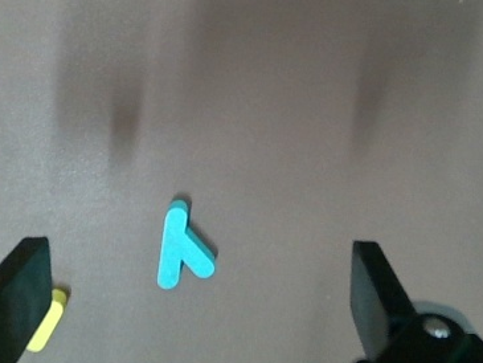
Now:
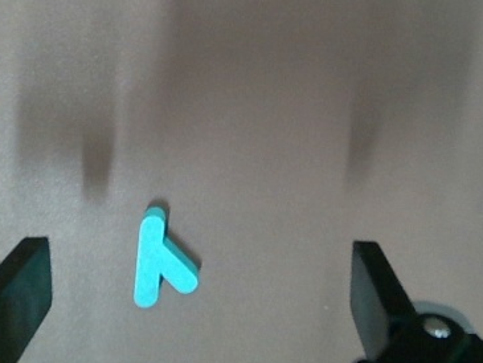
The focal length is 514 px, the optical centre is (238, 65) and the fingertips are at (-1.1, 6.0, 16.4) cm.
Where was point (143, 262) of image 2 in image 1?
[167, 248]
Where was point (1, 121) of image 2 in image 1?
[43, 102]
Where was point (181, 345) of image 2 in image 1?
[197, 324]
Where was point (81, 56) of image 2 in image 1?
[116, 36]
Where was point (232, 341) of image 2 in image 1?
[242, 325]
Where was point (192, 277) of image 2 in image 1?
[209, 264]
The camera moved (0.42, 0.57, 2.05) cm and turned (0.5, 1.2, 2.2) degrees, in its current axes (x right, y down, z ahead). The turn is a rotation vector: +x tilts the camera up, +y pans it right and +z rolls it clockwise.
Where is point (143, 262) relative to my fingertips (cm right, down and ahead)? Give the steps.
Same point in image 1: (167, 248)
Lens distortion: small
Corrected for the turn = (167, 248) rotated by (-0.5, -1.2, -2.2) degrees = (163, 256)
Disparity in x = 163 - 143 = 20 px
Pixels from centre = 163 - 238 = -75 px
Depth = (focal length * move right - pixels from centre * move ahead) / disparity = (514 * 0.42 - (-75) * 2.05) / 20 = (215.88 - (-153.75)) / 20 = 369.63 / 20 = 18.5 cm
Right of the camera = (x - centre x) * depth / focal length = (143 - 238) * 18.5 / 514 = -3.4 cm
Down from the camera = (y - centre y) * depth / focal length = (262 - 65) * 18.5 / 514 = 7.1 cm
Offset = (right, down, depth) - fingertips = (-3.4, 7.1, 18.5) - (-1.1, 6.0, 16.4) = (-2.3, 1.1, 2.1) cm
If I closed now, would that point be between the fingertips? no
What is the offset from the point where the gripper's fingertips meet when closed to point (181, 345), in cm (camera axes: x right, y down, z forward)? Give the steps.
Same point in image 1: (197, 324)
Lens distortion: small
Corrected for the turn = (197, 324) rotated by (-0.5, -1.2, -2.2) degrees = (196, 332)
Disparity in x = 196 - 181 = 15 px
Pixels from centre = 196 - 238 = -42 px
Depth = (focal length * move right - pixels from centre * move ahead) / disparity = (514 * 0.42 - (-42) * 2.05) / 15 = (215.88 - (-86.1)) / 15 = 301.98 / 15 = 20.1 cm
Right of the camera = (x - centre x) * depth / focal length = (181 - 238) * 20.1 / 514 = -2.2 cm
Down from the camera = (y - centre y) * depth / focal length = (345 - 65) * 20.1 / 514 = 10.9 cm
Offset = (right, down, depth) - fingertips = (-2.2, 10.9, 20.1) - (-1.1, 6.0, 16.4) = (-1.1, 4.9, 3.7) cm
If I closed now, would that point be between the fingertips? no
